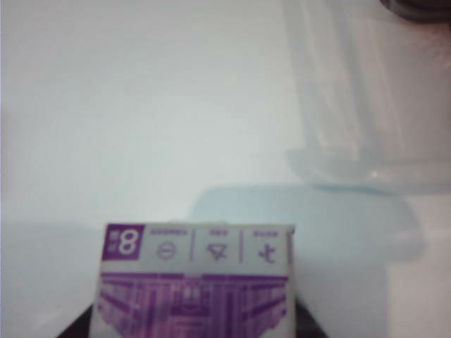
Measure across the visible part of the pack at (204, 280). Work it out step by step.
Real size ≈ 5.0 cm
Endpoints: (98, 280), (293, 280)
Apparent size = 293 - 98 = 195 px
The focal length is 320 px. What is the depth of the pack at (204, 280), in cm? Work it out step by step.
Depth = focal length · real size / apparent size = 320 · 5.0 / 195 = 8.2 cm
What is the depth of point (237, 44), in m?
0.149
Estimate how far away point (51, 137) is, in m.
0.132
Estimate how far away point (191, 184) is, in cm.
12.4
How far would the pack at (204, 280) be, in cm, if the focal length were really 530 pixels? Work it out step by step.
Depth = focal length · real size / apparent size = 530 · 5.0 / 195 = 13.6 cm
